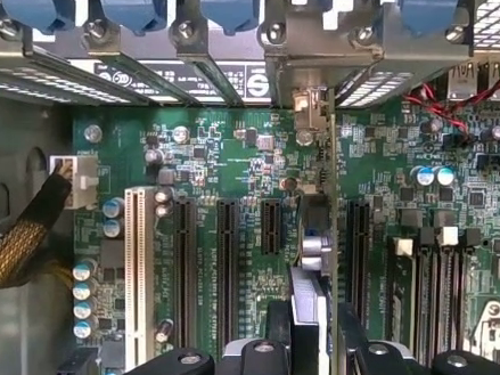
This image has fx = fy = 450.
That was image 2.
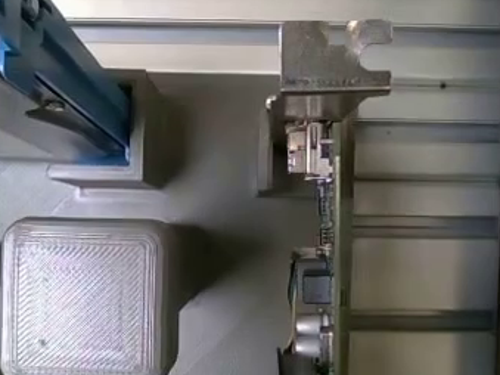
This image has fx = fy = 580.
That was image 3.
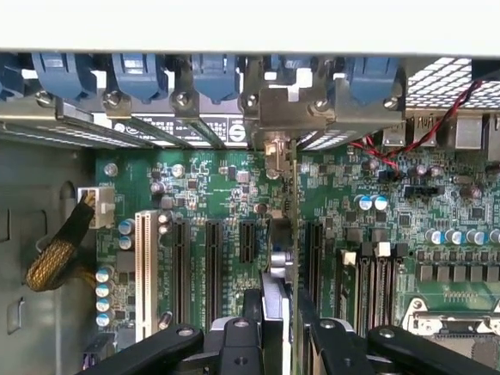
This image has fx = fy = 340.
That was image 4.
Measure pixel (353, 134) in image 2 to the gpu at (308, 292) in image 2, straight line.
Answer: Straight line: 9.3 centimetres.
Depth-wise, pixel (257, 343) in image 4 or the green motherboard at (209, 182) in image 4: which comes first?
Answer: It looks like pixel (257, 343) in image 4 is nearer.
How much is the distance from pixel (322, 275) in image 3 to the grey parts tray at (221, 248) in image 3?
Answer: Looks like 10.0 centimetres.
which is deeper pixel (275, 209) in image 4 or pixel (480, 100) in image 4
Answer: Pixel (275, 209) in image 4, it's more distant.
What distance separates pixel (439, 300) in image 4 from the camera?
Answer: It's about 21.1 centimetres away.
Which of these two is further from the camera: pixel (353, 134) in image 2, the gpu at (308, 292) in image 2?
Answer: pixel (353, 134) in image 2
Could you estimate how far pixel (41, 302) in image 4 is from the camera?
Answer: Its depth is about 16.9 centimetres.
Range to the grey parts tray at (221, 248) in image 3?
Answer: The grey parts tray at (221, 248) in image 3 sits about 23.9 centimetres away.
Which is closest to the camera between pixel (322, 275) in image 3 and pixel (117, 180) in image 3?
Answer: Should be pixel (322, 275) in image 3.
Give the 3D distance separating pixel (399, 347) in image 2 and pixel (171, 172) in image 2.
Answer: That's roughly 13.5 centimetres.
